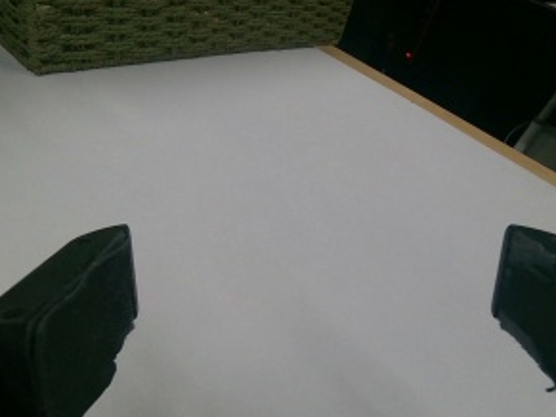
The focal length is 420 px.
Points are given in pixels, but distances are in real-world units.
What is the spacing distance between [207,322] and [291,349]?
3.8 centimetres

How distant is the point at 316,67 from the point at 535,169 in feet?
0.886

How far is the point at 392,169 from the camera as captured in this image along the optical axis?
12.92 inches

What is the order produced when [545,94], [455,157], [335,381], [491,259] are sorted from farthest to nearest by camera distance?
[545,94]
[455,157]
[491,259]
[335,381]

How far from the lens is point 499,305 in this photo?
0.306 feet

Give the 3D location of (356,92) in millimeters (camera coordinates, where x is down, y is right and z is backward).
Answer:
(-120, 81, -432)

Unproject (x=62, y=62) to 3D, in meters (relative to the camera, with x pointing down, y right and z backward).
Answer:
(-0.105, -0.155, -0.300)

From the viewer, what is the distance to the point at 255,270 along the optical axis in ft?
0.682

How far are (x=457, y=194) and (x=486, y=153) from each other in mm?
107

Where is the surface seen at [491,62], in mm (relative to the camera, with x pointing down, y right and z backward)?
(-574, 841, -1630)

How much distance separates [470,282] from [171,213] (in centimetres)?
17.9

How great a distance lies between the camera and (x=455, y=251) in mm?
266

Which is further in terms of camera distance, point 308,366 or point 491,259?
point 491,259

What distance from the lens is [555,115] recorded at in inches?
59.21

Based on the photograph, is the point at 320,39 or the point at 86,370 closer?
the point at 86,370

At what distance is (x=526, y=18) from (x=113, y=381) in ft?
3.858

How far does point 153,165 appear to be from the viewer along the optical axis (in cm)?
25.0

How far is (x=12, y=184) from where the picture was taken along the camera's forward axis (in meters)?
0.208

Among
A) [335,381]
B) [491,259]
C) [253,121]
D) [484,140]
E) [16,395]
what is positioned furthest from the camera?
[484,140]

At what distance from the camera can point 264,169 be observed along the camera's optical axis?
279 millimetres

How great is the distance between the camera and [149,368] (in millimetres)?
156

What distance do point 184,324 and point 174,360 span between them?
0.017 metres

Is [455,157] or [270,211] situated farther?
[455,157]
